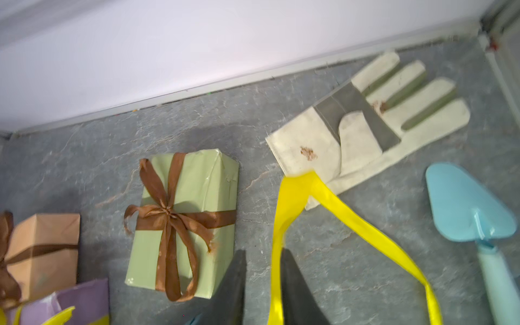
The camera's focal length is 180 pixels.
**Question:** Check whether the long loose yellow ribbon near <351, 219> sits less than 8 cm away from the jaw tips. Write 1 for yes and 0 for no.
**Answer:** 0

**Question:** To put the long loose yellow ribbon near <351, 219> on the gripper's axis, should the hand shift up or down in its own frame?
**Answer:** down

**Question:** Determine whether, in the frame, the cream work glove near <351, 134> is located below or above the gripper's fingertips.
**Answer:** above

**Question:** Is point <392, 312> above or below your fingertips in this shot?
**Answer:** below

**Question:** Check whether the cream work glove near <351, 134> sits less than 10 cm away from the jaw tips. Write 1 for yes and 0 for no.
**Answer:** 0

